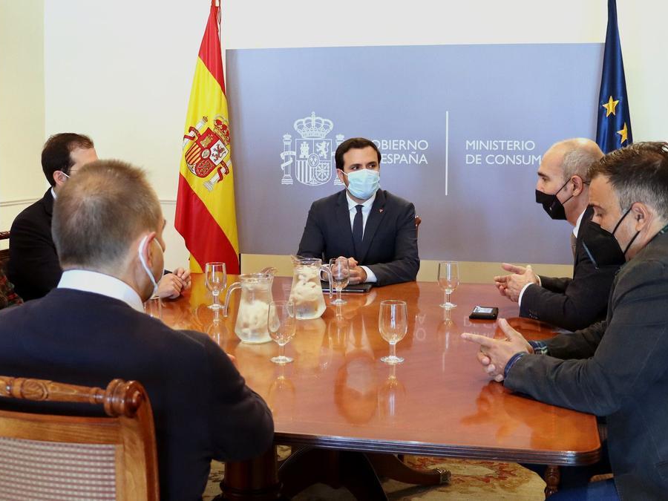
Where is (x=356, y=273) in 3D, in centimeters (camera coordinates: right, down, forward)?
(9, 9, 315)

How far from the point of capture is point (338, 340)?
2299 mm

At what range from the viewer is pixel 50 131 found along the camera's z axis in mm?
5559

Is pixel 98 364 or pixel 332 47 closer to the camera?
pixel 98 364

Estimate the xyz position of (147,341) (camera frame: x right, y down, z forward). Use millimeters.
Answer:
(-315, 153, 1312)

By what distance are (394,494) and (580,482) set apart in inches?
45.5

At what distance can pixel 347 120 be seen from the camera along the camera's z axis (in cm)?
495

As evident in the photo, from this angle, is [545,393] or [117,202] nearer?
[117,202]

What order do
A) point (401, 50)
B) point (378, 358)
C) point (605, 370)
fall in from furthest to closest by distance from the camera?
point (401, 50)
point (378, 358)
point (605, 370)

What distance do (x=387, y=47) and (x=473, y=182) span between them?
3.29ft

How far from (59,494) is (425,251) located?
3.88 m

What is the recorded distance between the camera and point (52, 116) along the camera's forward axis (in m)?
5.54

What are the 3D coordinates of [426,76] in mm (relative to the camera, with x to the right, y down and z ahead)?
(577, -1089, 4853)

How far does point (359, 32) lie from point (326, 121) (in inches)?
26.2

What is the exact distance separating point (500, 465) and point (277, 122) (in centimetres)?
264

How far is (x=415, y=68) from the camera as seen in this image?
4.86 meters

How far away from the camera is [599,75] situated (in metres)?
4.67

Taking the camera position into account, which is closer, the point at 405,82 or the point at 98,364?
the point at 98,364

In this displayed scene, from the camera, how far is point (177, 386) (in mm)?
1320

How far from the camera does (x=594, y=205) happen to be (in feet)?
6.52

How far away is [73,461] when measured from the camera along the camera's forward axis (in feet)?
4.05

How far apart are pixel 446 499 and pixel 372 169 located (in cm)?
157

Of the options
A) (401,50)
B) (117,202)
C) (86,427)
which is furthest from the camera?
(401,50)
